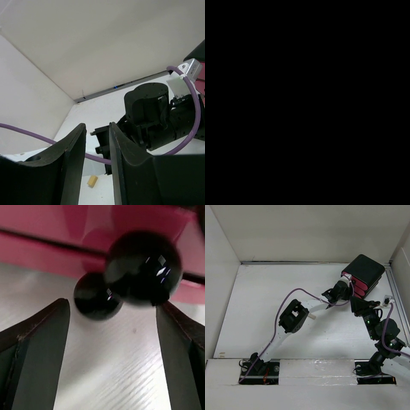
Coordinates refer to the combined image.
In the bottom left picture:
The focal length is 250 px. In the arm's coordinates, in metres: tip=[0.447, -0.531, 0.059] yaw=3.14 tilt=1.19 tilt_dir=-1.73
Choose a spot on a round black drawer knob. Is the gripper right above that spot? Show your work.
Round black drawer knob: pixel (142, 269)
Spot straight below the gripper: (112, 303)
Gap right in the image ≈ -0.012 m, ignoring height (the point only appears right of the landing spot because of the viewpoint)
Gap up in the image ≈ 0.001 m
Image right, in the arm's axes = (cos(yaw), sin(yaw)) = (cos(3.14), sin(3.14)) = (-1.000, 0.002)
Image up, in the arm's axes = (-sin(yaw), cos(yaw)) = (-0.002, -1.000)
Move = gap right · image right + gap up · image up = -0.012 · (-1.000, 0.002) + 0.001 · (-0.002, -1.000) = (0.012, -0.001) m
New position = tip + move = (0.447, -0.531) + (0.012, -0.001) = (0.459, -0.532) m
Distance to move = √(0.012² + (-0.001)²) = 0.012 m
Lined up (within 0.02 m)? 0.012 < 0.02, so yes
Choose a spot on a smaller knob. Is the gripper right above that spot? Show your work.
Smaller knob: pixel (97, 297)
Spot straight below the gripper: (112, 303)
Gap right in the image ≈ -0.013 m
Gap up in the image ≈ 0.000 m
Image right, in the arm's axes = (cos(yaw), sin(yaw)) = (cos(3.14), sin(3.14)) = (-1.000, 0.002)
Image up, in the arm's axes = (-sin(yaw), cos(yaw)) = (-0.002, -1.000)
Move = gap right · image right + gap up · image up = -0.013 · (-1.000, 0.002) + 0.000 · (-0.002, -1.000) = (0.013, 0.000) m
New position = tip + move = (0.447, -0.531) + (0.013, 0.000) = (0.460, -0.531) m
Distance to move = √(0.013² + 0.000²) = 0.013 m
Lined up (within 0.02 m)? 0.013 < 0.02, so yes
